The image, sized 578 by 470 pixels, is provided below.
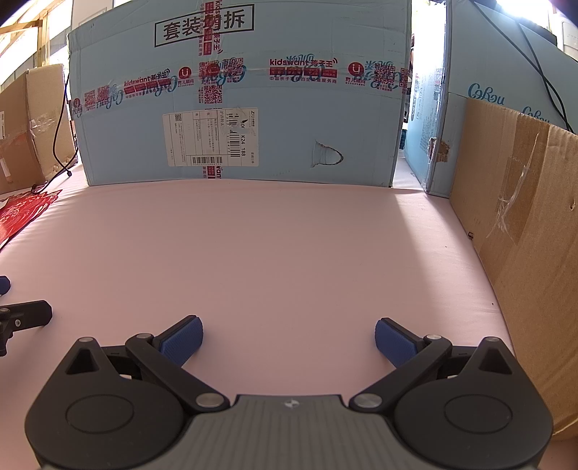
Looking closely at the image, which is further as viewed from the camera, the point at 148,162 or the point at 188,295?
the point at 148,162

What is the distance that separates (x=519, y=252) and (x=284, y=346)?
0.569 ft

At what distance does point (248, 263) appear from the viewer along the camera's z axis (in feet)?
0.660

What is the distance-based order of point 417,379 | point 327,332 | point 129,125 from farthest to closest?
1. point 129,125
2. point 327,332
3. point 417,379

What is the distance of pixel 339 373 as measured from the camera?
13.1cm

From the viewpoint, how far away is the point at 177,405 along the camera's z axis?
5.2 centimetres

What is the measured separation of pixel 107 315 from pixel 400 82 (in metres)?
0.350

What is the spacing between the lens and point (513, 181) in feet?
0.482

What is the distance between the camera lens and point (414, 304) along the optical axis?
0.168 metres

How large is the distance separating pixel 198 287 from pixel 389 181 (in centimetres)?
25.7

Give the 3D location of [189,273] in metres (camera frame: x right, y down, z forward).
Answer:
(-0.075, 0.012, 0.191)

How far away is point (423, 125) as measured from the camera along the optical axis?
31.6 centimetres

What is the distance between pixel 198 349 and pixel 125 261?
0.119m

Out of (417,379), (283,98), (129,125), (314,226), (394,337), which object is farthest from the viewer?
(129,125)

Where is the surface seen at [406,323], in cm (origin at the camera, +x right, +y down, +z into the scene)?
(7.3, 4.2, 15.6)

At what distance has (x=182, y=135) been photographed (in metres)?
0.301

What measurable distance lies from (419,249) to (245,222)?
0.527ft

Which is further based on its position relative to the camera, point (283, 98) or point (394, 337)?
point (283, 98)

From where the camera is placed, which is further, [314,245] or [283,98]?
[283,98]

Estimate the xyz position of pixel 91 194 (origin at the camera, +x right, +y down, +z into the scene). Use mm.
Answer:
(-301, -95, 322)

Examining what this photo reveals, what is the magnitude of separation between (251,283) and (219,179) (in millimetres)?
201

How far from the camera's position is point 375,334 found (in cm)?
14.4

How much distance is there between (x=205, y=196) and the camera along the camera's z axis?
292 mm
